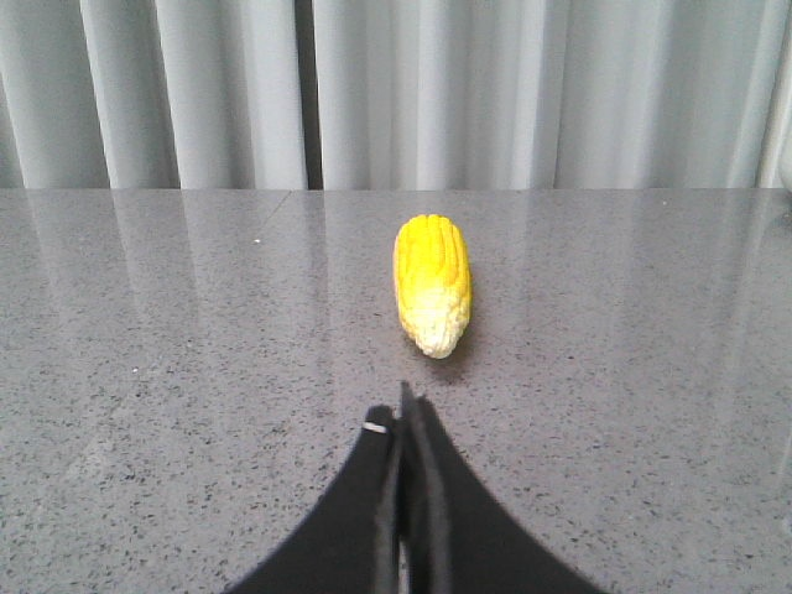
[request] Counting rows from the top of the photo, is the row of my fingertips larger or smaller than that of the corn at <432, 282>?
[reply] Larger.
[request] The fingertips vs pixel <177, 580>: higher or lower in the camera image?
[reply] Higher.
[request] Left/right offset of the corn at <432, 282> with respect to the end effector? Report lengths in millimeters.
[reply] Right 18 mm.
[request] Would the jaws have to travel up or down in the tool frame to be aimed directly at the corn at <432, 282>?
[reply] Down.
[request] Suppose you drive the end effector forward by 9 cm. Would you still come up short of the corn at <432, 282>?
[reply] Yep.
